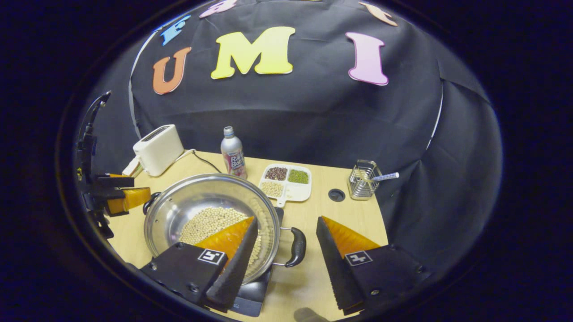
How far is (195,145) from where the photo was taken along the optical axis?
68.1 centimetres

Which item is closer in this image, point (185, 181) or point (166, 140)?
point (185, 181)

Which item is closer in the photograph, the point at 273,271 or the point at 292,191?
the point at 273,271

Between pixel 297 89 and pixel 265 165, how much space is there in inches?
13.71

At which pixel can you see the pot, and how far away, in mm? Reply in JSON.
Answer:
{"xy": [201, 196], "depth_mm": 274}

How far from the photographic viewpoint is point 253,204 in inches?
10.02

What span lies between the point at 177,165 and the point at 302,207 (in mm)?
556

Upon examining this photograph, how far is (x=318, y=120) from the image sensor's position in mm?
541

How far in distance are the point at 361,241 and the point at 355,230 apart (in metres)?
0.267

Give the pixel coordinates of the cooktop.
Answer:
(250, 302)

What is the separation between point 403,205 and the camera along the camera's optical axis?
0.587 m

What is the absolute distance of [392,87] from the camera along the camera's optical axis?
38.0 cm

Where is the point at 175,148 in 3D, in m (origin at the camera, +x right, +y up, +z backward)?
(-0.510, 0.084, -0.510)

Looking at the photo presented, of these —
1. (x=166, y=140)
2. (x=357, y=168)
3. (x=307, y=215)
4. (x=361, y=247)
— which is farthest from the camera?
(x=166, y=140)

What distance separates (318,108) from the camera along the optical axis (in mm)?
508

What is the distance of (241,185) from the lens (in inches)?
10.25

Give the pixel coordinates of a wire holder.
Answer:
(362, 179)

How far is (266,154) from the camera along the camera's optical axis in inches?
26.51

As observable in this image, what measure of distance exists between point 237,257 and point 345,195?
0.388 m

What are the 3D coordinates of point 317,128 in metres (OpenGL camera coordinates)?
(0.123, 0.165, -0.560)
